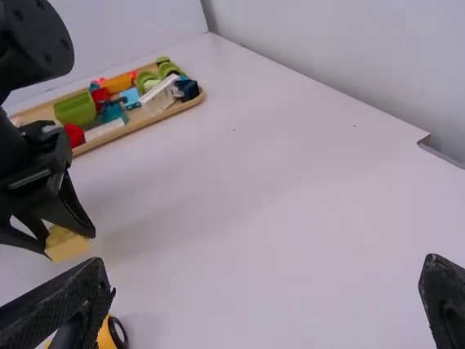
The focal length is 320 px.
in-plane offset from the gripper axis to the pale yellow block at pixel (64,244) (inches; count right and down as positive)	-7, 5
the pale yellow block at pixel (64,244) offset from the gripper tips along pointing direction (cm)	16
